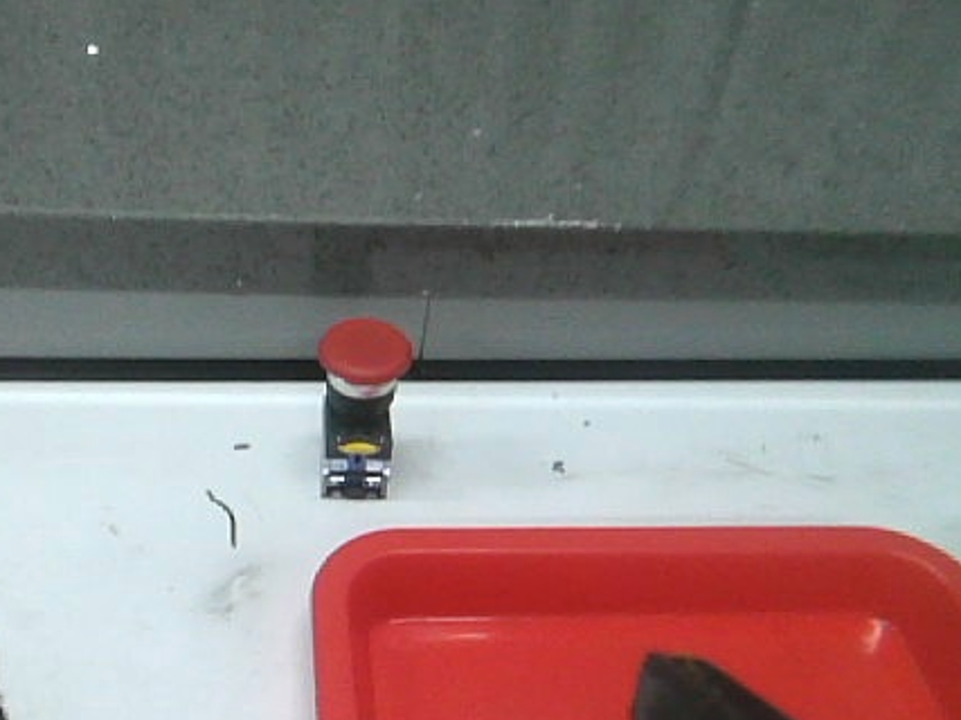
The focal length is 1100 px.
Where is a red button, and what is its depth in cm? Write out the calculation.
Location: (365, 352)
Endpoints: (320, 351), (412, 351)
Size in the image = 412 - 320 = 92 px
True size ≈ 3.8 cm
Depth = focal length · true size / size in the image = 1100 · 3.8 / 92 = 45.4 cm
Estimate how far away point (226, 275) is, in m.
0.49
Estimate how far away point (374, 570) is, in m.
0.43
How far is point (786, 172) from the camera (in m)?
0.53
